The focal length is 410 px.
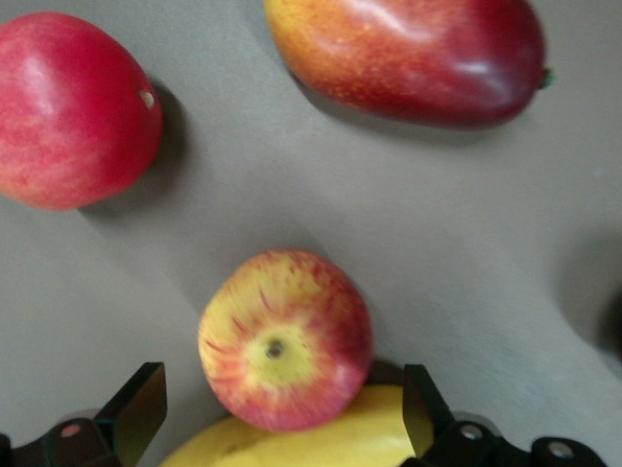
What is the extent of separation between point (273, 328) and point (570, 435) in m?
0.18

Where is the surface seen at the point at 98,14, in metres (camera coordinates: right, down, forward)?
(-0.109, -0.112, 0.206)

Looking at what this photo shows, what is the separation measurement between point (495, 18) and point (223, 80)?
0.13 metres

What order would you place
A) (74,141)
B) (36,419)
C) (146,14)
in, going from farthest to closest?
(36,419) > (146,14) > (74,141)

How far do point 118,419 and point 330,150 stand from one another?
0.15 m

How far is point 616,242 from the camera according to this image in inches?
7.99

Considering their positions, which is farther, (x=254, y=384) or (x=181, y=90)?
(x=181, y=90)

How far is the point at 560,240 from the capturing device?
0.20 metres

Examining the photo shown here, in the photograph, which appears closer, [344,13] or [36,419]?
[344,13]

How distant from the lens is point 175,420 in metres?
0.23

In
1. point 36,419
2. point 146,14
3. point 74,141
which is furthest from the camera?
point 36,419

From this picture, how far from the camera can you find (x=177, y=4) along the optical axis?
0.20 m

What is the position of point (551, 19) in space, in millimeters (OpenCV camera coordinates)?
(117, -104, 196)

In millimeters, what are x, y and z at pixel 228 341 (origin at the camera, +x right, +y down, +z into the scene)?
(-32, 41, 154)

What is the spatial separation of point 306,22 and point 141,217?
0.13 m

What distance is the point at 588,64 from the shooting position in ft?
0.65

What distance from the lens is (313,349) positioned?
0.15 metres

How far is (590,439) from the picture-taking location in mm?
214

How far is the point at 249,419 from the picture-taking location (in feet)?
0.53

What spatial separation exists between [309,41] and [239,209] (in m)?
0.09

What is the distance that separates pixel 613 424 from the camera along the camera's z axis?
213 mm

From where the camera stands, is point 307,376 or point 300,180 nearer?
point 307,376

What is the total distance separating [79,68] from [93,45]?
1.2cm
